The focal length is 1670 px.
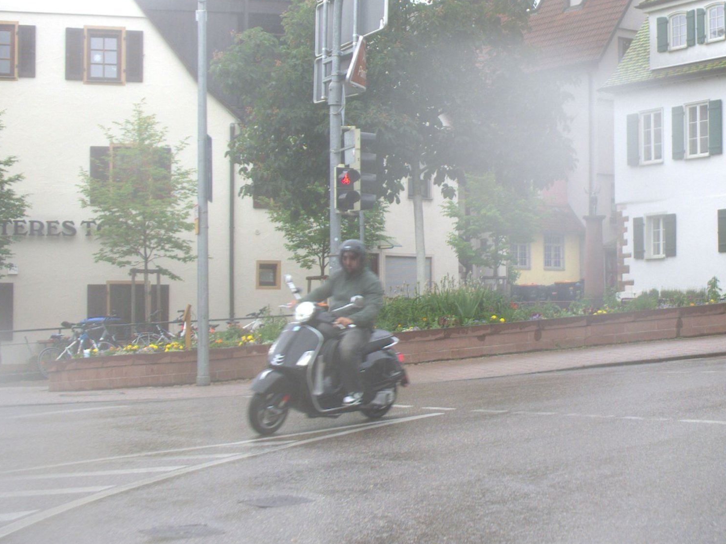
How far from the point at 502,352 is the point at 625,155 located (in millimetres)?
38820

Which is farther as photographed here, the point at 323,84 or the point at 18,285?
the point at 18,285

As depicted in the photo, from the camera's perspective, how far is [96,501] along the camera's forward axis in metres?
10.1

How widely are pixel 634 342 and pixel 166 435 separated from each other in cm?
1155

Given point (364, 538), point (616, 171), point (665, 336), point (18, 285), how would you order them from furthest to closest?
point (616, 171), point (18, 285), point (665, 336), point (364, 538)

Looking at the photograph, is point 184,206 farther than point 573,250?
No

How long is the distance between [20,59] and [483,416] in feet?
104

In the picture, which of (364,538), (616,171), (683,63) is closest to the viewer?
(364,538)

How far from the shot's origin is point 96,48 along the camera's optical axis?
40224 millimetres

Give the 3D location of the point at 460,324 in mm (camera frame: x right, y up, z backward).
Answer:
(1478, -783, -25220)

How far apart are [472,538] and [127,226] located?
95.7ft

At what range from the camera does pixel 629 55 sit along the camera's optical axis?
2443 inches

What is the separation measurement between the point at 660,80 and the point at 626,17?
10.4 m

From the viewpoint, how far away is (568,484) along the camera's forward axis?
32.6ft

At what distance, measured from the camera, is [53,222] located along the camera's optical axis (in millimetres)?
39832

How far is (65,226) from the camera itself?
39.9m

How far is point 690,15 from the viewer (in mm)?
52197

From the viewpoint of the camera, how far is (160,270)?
3738 centimetres

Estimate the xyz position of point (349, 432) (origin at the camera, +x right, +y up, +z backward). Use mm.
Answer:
(-108, -1310, -13677)

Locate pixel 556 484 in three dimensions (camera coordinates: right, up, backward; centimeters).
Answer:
(117, -128, -1007)

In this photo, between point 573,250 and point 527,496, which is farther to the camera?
point 573,250

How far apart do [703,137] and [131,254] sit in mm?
19876

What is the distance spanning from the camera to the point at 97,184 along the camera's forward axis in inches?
1578
